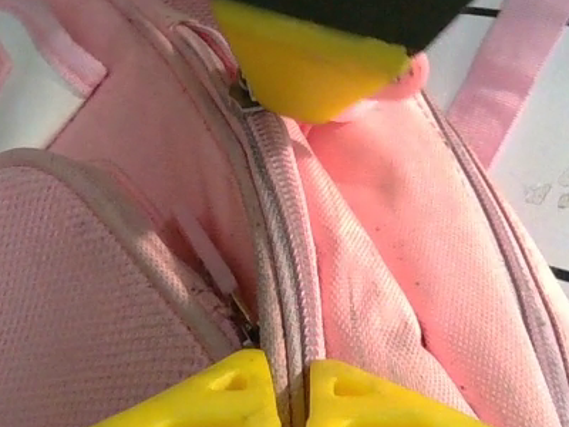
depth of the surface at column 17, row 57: 187 mm
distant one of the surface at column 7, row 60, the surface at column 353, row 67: the surface at column 7, row 60
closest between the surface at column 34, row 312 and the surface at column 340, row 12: the surface at column 340, row 12
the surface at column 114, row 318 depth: 127 mm
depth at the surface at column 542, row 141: 213 mm
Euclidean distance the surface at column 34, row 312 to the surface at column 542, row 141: 183 mm
